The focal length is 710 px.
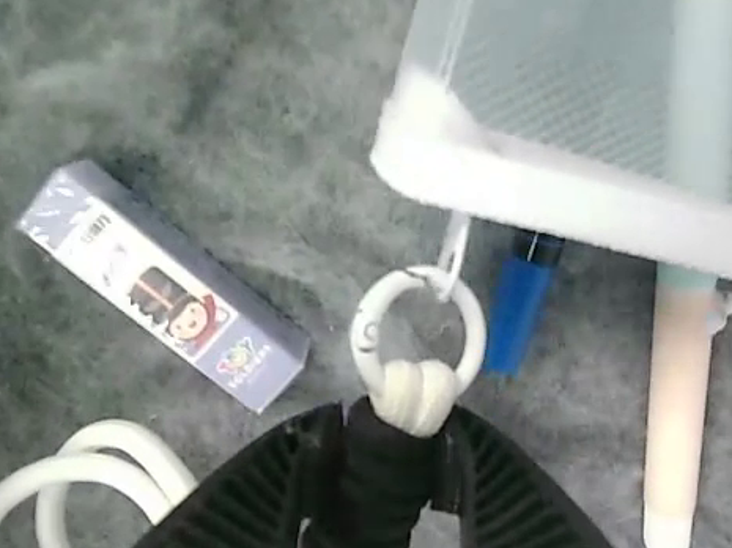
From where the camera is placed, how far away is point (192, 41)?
14.3 cm

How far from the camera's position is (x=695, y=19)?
0.131 metres

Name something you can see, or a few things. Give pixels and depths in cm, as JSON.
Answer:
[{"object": "pale stick", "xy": [677, 438], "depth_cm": 15.5}, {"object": "black pull strap", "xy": [369, 509], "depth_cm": 12.4}]

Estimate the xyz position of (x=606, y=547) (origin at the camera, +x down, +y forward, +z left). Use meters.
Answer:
(0.036, 0.091, -0.032)

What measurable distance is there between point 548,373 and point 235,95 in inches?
3.54

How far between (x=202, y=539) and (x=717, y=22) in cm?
12.5

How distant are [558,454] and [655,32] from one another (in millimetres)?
95

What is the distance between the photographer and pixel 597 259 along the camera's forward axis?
0.149 meters

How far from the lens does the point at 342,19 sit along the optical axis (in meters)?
0.138

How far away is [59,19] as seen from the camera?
144 millimetres

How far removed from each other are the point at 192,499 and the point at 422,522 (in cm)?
8.7

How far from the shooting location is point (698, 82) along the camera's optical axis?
0.440 ft

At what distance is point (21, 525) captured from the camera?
7.38 inches

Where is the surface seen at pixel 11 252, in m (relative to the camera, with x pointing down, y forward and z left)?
(-0.004, 0.162, 0.076)

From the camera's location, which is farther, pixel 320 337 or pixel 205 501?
pixel 320 337

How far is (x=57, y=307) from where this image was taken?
16.6 cm

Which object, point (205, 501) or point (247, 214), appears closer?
point (205, 501)

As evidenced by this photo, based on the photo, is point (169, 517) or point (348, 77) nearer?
point (169, 517)
